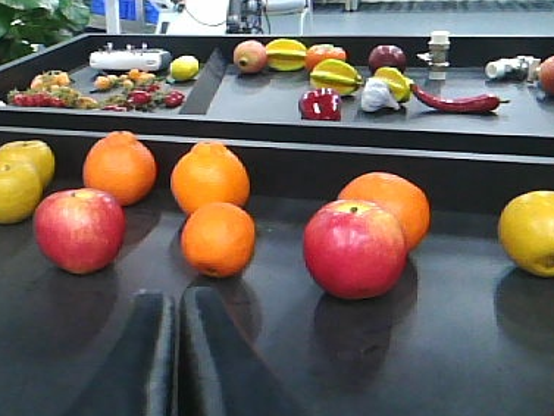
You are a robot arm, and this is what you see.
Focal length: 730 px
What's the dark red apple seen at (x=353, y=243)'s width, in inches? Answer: 3.7 inches
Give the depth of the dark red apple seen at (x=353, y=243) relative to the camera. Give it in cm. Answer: 65.9 centimeters
